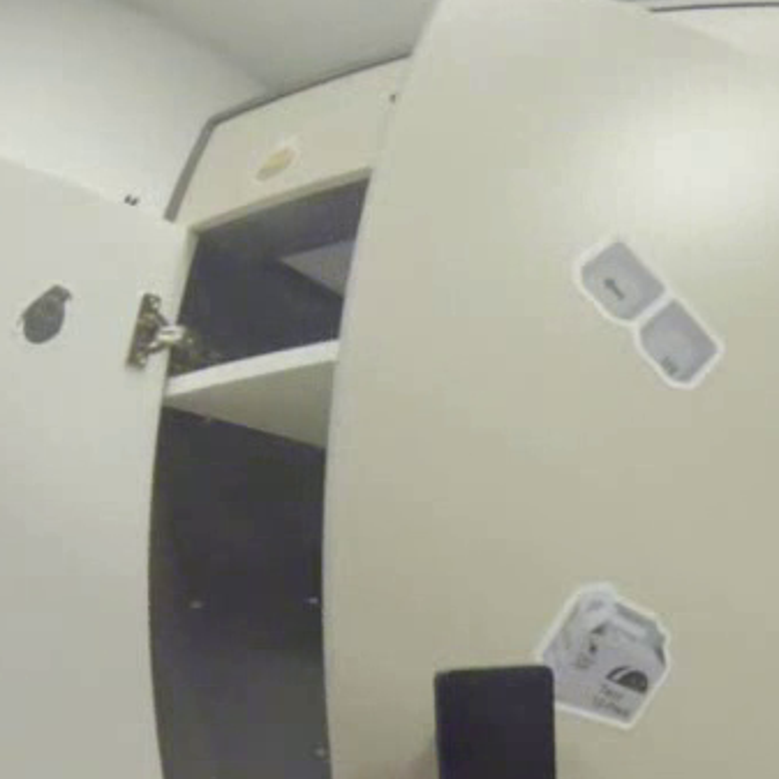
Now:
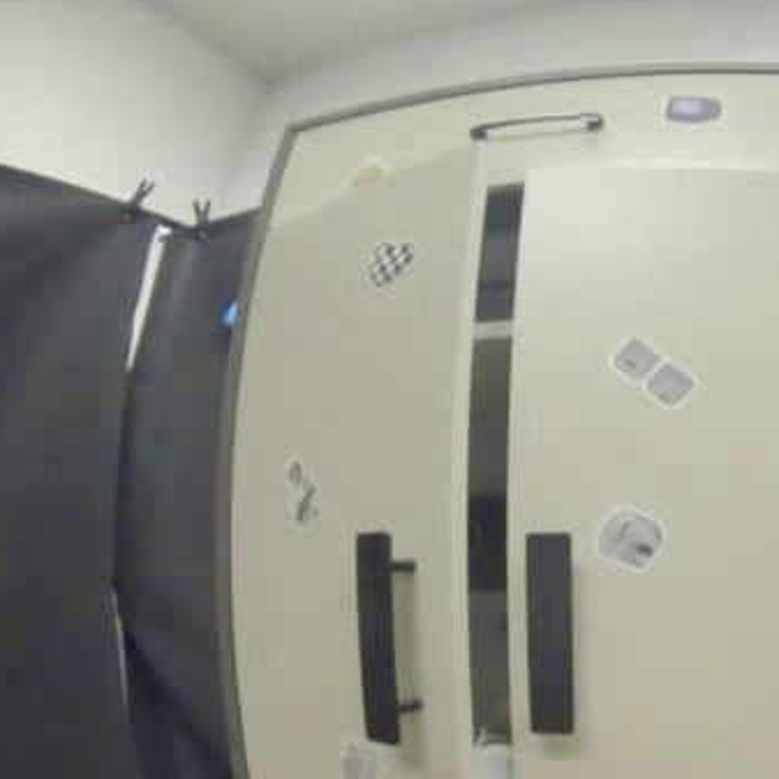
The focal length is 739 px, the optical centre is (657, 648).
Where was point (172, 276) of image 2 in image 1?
hidden
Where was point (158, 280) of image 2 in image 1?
hidden
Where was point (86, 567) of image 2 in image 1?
hidden
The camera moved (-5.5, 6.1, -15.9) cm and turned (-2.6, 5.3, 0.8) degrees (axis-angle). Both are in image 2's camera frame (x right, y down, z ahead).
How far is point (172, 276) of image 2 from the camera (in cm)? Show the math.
Same point in image 1: hidden, so can't triangulate
Depth: about 91.7 cm
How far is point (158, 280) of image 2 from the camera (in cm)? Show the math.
Same point in image 1: hidden, so can't triangulate
Depth: about 91.6 cm
